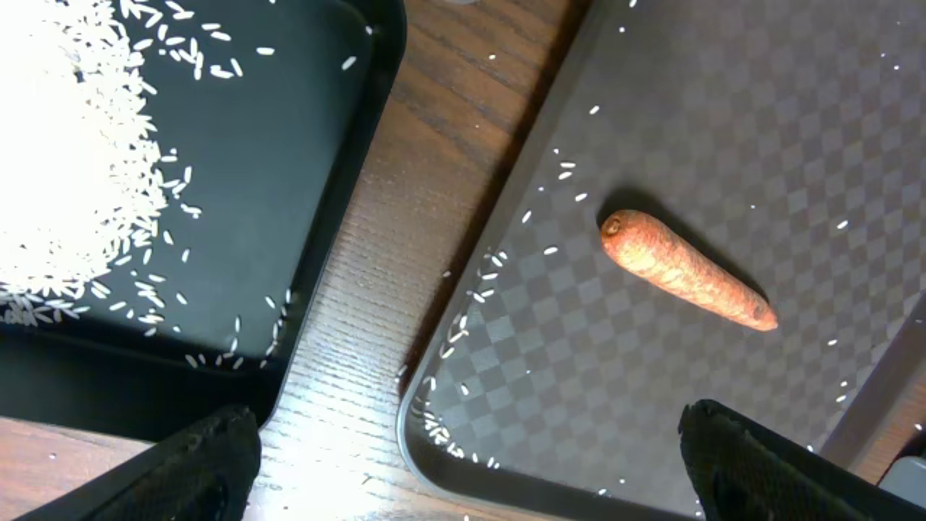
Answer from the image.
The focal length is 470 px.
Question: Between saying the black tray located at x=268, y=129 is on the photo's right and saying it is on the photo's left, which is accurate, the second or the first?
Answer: the second

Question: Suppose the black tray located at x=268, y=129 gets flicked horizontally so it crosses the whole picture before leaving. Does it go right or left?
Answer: right

